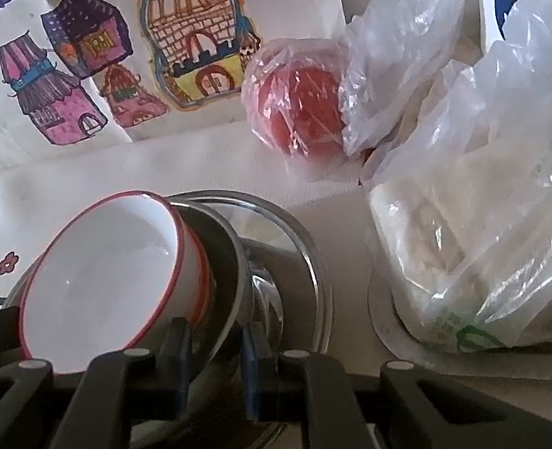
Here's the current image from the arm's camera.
In this photo, of the steel bowls near x=234, y=267 and the steel plate near x=305, y=280, the one closer to the camera is the steel bowls.
From where the picture was taken, the spot at pixel x=525, y=70 is about 14 centimeters away.
Between the spot at pixel x=104, y=253 and the spot at pixel x=348, y=281, the lens is nearest to the spot at pixel x=104, y=253.
The spot at pixel x=479, y=305 appears at a camera distance of 14 centimeters.
Relative to the camera, the spot at pixel x=168, y=128 is deeper than the spot at pixel x=268, y=239 by 13 centimeters.
The spot at pixel x=79, y=193 is at a depth of 36 centimeters.
